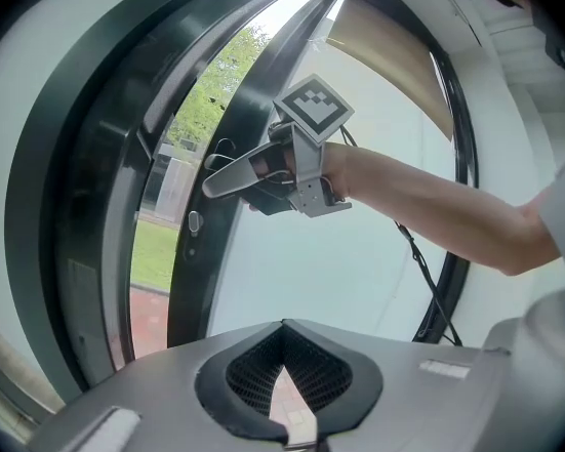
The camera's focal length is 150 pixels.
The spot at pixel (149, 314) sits 1.00 m from the camera.
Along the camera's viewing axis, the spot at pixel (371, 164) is 0.16 m out.
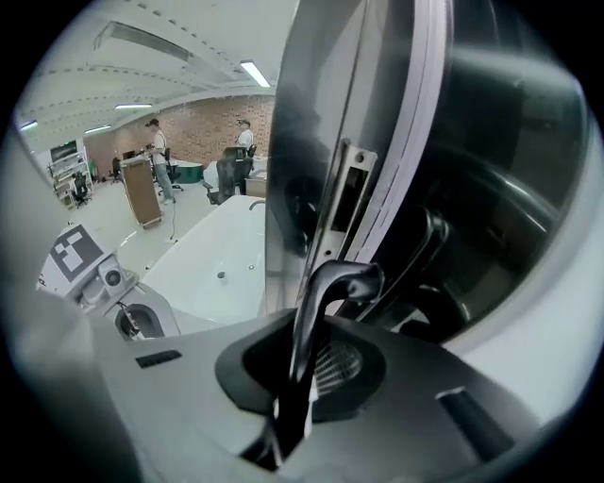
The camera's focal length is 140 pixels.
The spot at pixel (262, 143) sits 3.09 m from the camera.
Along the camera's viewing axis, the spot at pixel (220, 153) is 3.29 m out.
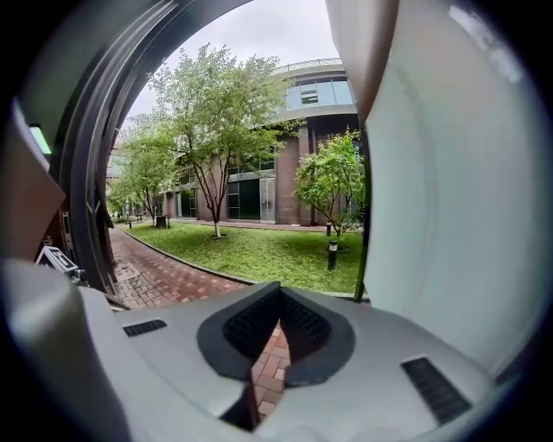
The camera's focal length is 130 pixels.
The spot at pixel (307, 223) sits 6.11 m from the camera.
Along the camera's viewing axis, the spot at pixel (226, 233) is 4.78 m out.
